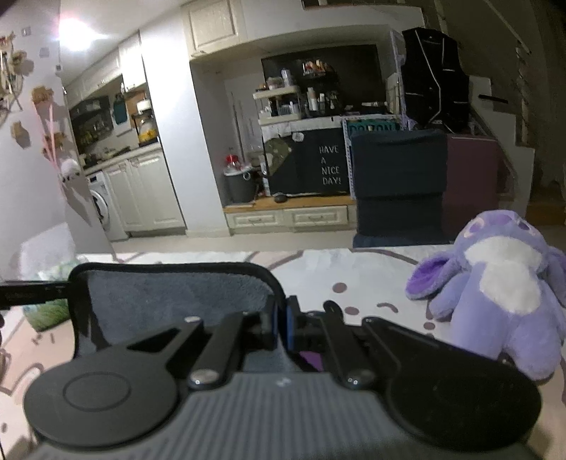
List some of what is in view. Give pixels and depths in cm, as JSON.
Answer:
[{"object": "purple plush toy", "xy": [502, 290], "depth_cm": 18.5}, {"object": "towel", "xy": [170, 301], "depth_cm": 18.6}]

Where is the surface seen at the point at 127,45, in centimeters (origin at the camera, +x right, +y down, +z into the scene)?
(-136.9, -171.5, 151.6)

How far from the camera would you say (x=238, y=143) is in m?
2.29

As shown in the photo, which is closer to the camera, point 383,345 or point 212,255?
point 383,345

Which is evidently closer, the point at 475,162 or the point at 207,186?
the point at 475,162

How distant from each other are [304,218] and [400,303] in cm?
175.7

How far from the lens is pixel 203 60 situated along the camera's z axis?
1608 millimetres

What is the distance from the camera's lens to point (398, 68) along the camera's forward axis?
4.266 feet

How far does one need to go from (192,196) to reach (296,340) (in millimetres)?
2244

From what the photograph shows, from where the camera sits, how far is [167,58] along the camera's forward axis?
1538 mm

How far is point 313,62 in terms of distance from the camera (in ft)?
5.14

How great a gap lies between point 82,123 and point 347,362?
3765mm

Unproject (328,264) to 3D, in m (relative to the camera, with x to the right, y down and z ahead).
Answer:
(0.069, 0.036, 0.394)

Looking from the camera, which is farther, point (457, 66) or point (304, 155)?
point (304, 155)

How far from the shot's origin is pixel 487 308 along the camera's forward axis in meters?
0.18

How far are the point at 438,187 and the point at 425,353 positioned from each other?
1044mm

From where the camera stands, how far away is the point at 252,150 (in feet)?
7.58

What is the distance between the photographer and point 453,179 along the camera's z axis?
1.35m
